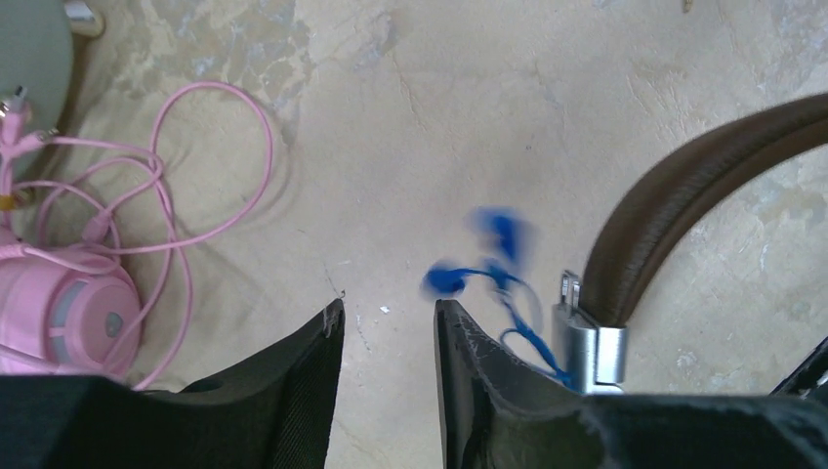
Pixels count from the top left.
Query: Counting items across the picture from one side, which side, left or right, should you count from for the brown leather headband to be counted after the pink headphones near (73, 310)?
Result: left
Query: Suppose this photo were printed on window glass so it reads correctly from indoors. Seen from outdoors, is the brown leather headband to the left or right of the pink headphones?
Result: left
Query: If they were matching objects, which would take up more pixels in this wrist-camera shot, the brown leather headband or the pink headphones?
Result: the brown leather headband
